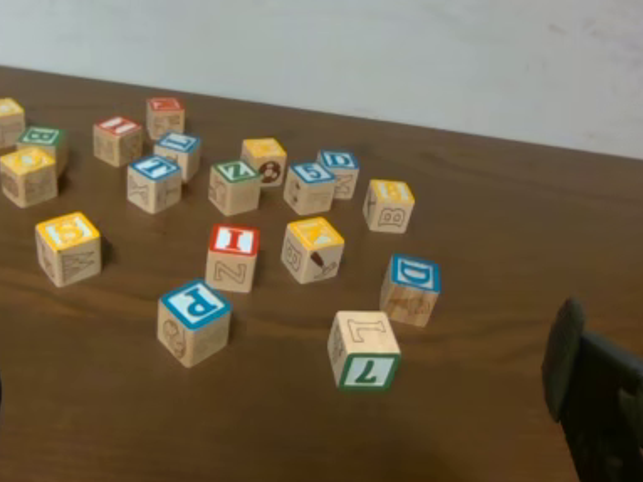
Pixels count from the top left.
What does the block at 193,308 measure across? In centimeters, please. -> 4.3 cm
